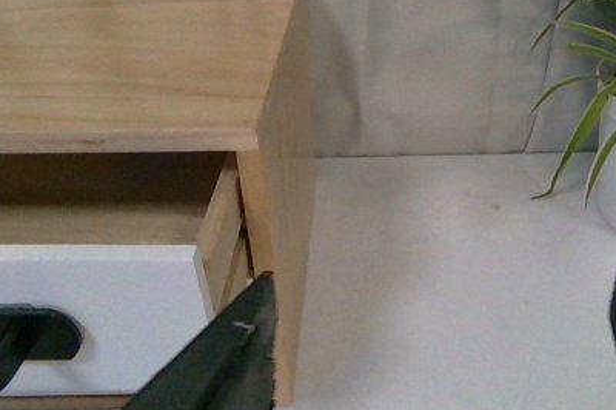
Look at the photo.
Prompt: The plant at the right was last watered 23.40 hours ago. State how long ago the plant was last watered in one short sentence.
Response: The plant was last watered 23.40 hours ago.

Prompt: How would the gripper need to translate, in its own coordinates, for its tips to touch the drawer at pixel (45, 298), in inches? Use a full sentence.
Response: The fingertips will meet the drawer at pixel (45, 298) after a gripper-frame move of 5.6 inches to the left, 4.0 inches down and 4.1 inches forward.

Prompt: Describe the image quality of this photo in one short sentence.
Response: The image is slightly soft and grainy, but the main objects are easy to make out.

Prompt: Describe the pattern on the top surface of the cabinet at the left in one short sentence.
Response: The top of the cabinet shows a light brown wood grain.

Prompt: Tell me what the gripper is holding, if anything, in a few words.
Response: Nothing, the gripper is empty.

